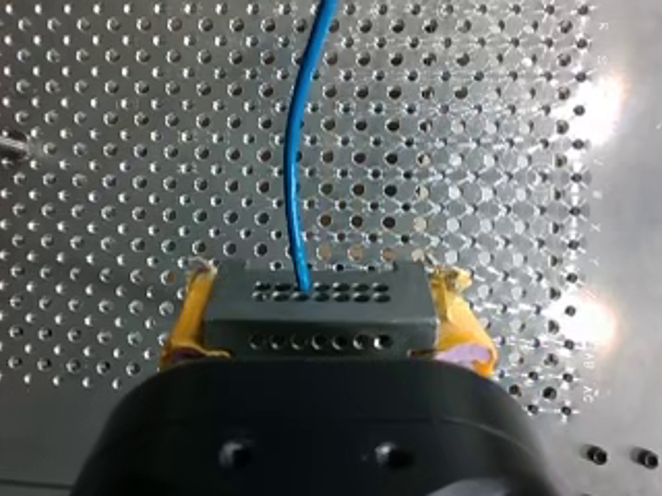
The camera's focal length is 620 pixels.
The camera is separated from the surface at column 317, row 240 by 40.1 centimeters.
The actual distance between the surface at column 23, row 389 and the surface at column 491, row 83 is close to 35.9 centimeters.
The distance separating the surface at column 317, row 240 and the surface at column 77, row 230 is roughly 15.7 centimeters.
